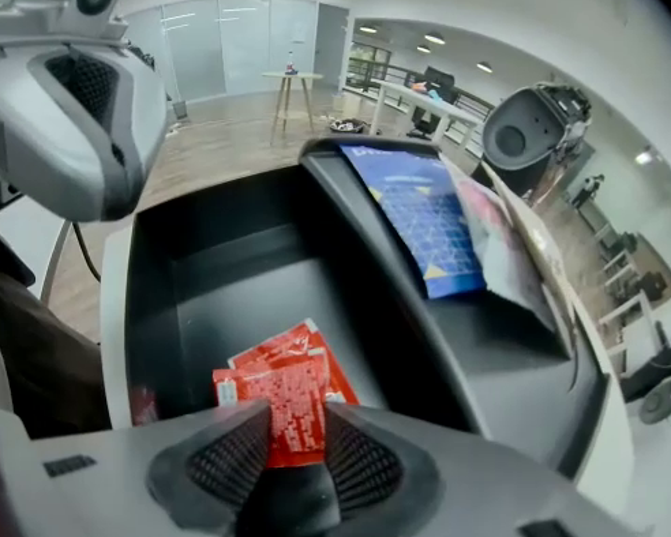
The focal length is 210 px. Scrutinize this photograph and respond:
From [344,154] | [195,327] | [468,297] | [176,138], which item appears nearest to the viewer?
[468,297]

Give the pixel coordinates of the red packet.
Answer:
[288,387]

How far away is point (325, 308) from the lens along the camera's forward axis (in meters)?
0.14

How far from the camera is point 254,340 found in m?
0.12

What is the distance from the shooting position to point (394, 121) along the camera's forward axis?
324.2cm

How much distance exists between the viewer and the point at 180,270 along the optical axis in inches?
5.41

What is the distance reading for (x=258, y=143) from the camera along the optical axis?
6.469 ft

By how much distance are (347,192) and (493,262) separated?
3.14 inches

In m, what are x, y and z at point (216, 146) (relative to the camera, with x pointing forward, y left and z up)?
(1.851, 1.209, 1.356)

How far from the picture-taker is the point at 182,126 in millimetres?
2204

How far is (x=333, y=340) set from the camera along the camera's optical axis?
12.9 cm

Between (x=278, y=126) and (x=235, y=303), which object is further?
(x=278, y=126)

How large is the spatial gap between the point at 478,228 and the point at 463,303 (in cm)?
3.5

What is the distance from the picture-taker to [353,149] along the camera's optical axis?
0.14 meters

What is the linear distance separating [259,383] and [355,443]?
0.07m

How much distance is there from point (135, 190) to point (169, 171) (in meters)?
2.26

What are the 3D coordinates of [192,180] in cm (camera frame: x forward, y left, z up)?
(144.8, 116.1, 78.9)

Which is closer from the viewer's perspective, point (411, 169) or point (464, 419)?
point (464, 419)
